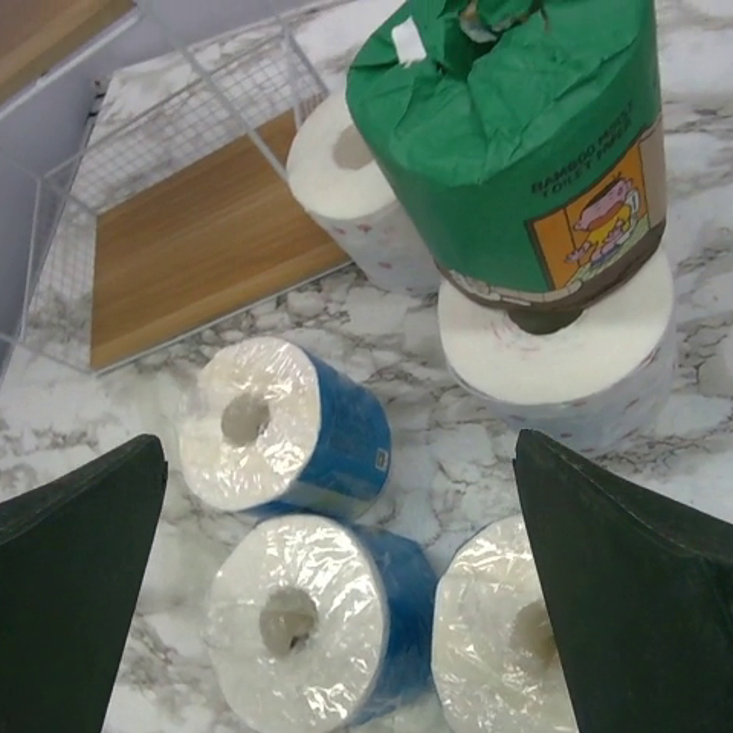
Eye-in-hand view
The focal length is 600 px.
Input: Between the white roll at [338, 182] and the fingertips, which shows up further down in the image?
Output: the fingertips
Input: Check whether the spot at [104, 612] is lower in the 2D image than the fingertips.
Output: yes
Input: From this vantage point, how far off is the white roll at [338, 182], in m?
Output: 0.376
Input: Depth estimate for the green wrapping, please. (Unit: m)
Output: 0.187
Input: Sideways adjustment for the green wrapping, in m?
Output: right 0.055
